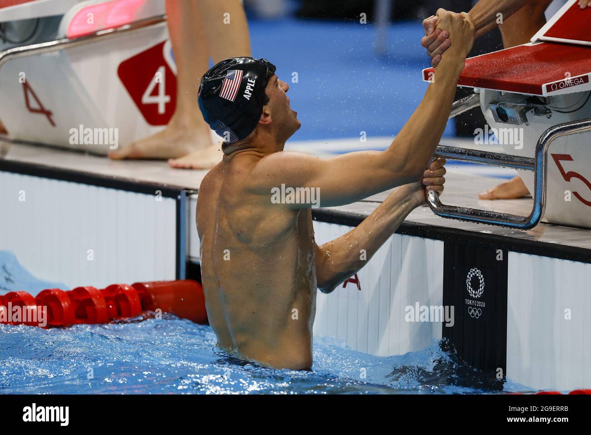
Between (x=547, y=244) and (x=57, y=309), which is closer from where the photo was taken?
(x=547, y=244)

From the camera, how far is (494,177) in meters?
9.78

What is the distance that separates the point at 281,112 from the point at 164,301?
258 cm

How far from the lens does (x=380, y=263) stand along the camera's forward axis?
259 inches

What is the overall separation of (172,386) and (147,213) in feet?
12.1

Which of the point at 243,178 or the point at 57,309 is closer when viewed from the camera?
the point at 243,178

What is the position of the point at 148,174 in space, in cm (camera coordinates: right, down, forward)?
(-75, -22, 892)

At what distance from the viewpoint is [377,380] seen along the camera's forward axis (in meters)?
5.92

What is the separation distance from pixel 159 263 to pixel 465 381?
9.11ft

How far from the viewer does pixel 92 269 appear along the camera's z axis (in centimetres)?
889

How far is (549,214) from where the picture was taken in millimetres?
6285

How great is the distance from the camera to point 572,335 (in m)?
5.32

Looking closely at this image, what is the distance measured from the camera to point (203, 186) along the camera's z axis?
16.9 ft

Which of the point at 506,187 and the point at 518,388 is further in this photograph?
the point at 506,187

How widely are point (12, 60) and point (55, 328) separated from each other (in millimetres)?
4566

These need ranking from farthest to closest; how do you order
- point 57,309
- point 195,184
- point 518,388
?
point 195,184 → point 57,309 → point 518,388

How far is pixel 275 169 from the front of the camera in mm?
4621

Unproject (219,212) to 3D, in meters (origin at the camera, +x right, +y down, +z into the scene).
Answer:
(-0.21, -0.01, 4.92)

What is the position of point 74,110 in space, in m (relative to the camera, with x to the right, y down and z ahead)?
(-1.34, -0.65, 10.59)

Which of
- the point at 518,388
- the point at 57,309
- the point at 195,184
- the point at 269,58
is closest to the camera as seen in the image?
the point at 518,388

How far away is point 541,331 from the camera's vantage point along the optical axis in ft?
18.1

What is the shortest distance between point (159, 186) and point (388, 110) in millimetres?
12622

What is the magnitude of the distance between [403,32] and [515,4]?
21.4 m
